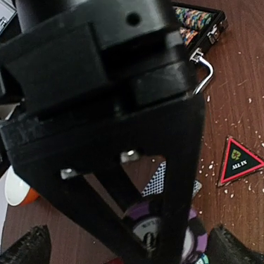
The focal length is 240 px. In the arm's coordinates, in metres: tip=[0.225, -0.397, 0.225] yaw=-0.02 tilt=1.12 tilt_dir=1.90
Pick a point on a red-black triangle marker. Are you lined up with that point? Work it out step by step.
Red-black triangle marker: pixel (241, 163)
Spot straight below the gripper: (128, 240)
Offset right in the image ≈ 0.027 m
Offset up in the image ≈ 0.093 m
Image right, in the arm's axes = (cos(yaw), sin(yaw)) = (cos(-0.02), sin(-0.02)) = (1.000, -0.020)
Image up, in the arm's axes = (-sin(yaw), cos(yaw)) = (0.020, 1.000)
Move = offset right · image right + offset up · image up = 0.027 · (1.000, -0.020) + 0.093 · (0.020, 1.000) = (0.029, 0.092) m
Goal = tip + move = (0.225, -0.397) + (0.029, 0.092) = (0.254, -0.305) m
Distance to move = √(0.029² + 0.092²) = 0.096 m
Lined up (within 0.02 m)? 0.096 ≥ 0.02, so no
